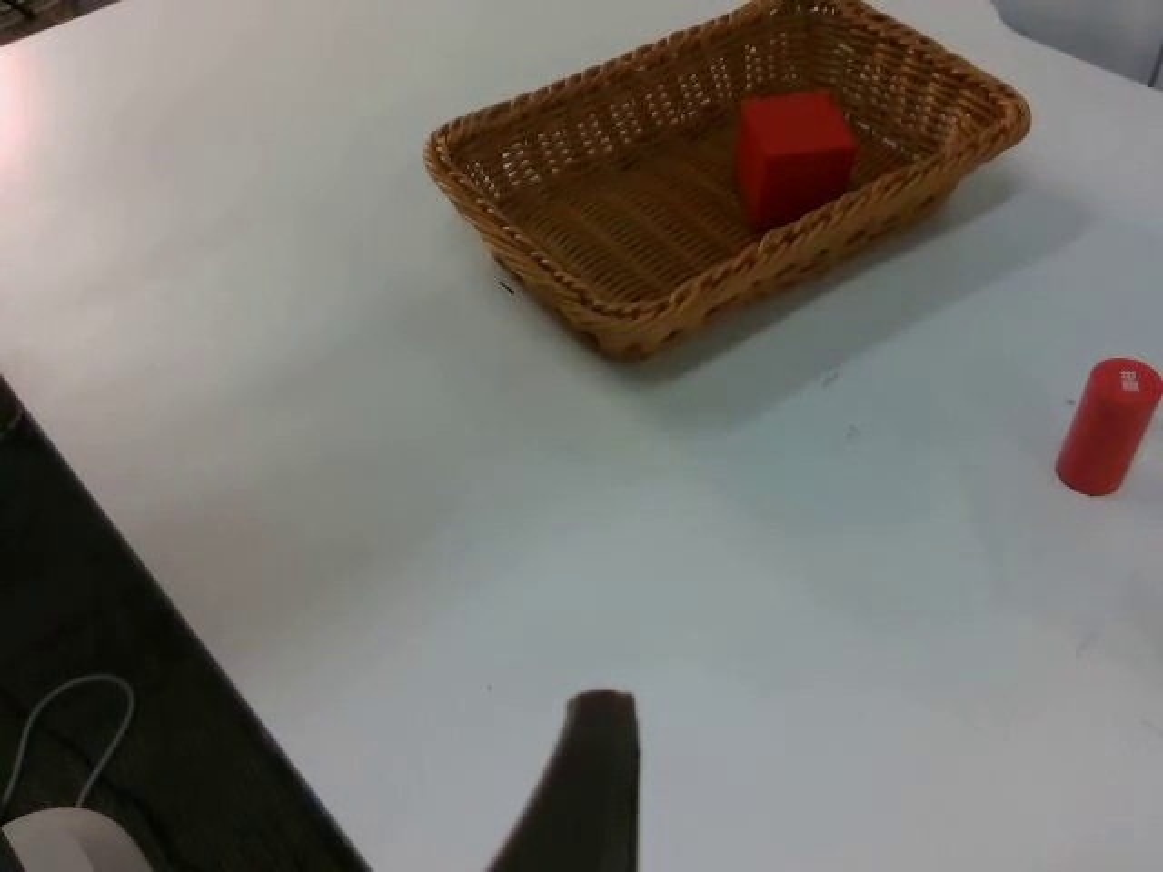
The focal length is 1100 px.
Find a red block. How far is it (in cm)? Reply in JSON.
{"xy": [796, 144], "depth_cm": 57.7}
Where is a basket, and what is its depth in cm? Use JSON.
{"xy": [595, 180], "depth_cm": 65.3}
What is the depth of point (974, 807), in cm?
40.4
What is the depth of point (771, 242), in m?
0.539
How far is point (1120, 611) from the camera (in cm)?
45.8
